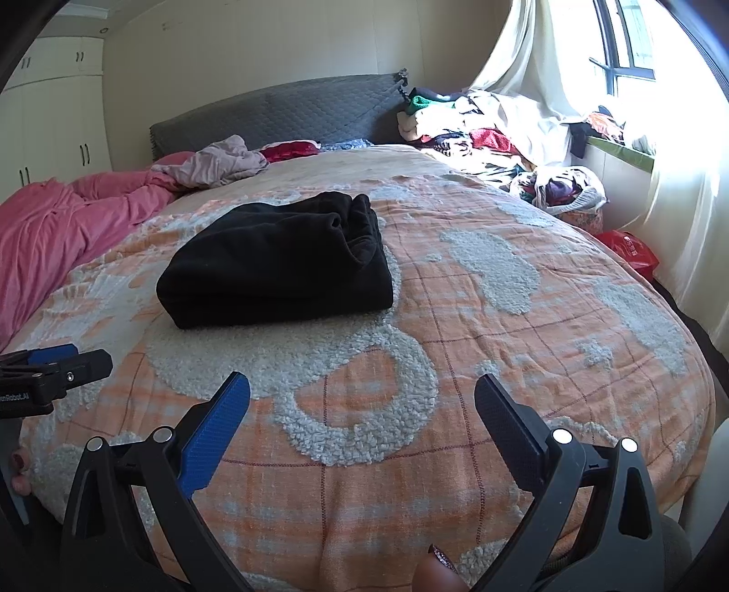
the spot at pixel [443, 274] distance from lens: 24.7 cm
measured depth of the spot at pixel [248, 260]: 20.2 cm
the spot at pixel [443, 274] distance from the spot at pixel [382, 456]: 17.1 cm
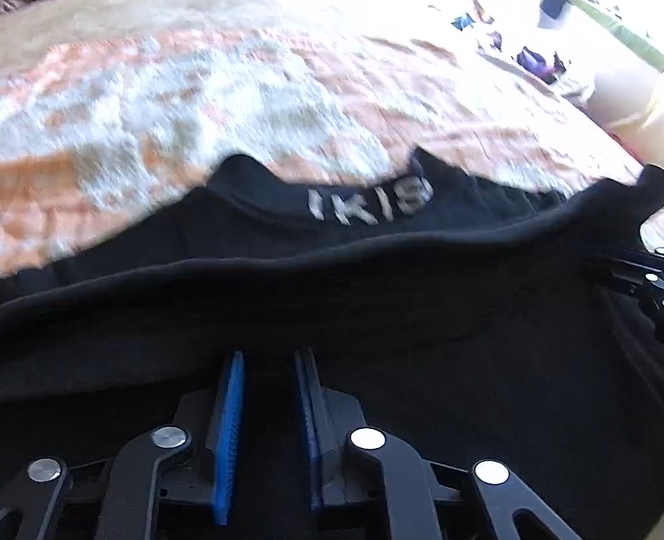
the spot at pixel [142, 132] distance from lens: 23.1 cm
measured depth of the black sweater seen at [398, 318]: 15.2 cm
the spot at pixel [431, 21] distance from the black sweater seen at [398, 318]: 80.4 cm
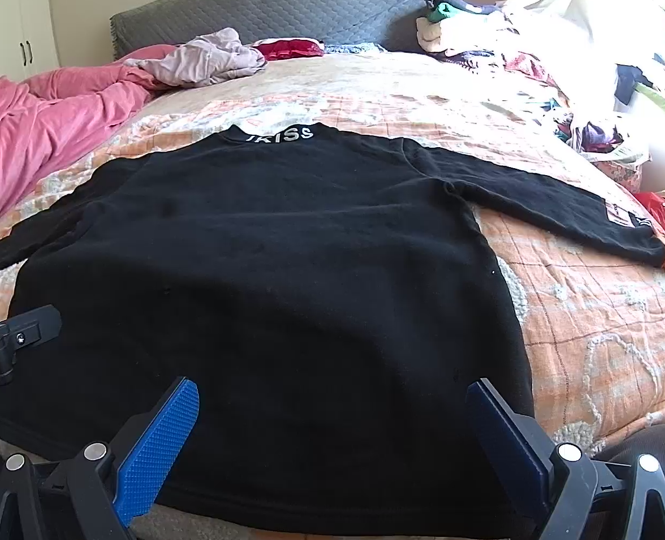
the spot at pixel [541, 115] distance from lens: 133.2 cm
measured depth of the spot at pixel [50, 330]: 13.0 cm
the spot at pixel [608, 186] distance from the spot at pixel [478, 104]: 40.9 cm
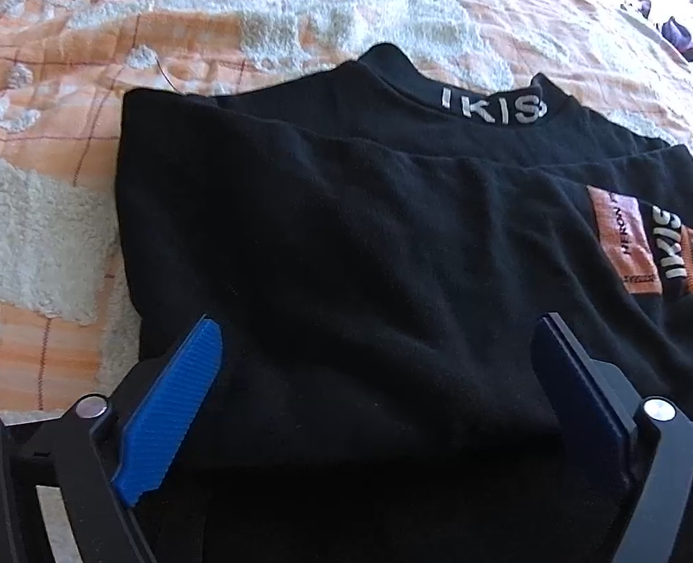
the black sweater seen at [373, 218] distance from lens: 16.6 cm
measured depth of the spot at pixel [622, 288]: 17.6 cm
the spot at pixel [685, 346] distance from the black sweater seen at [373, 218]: 16.9 cm
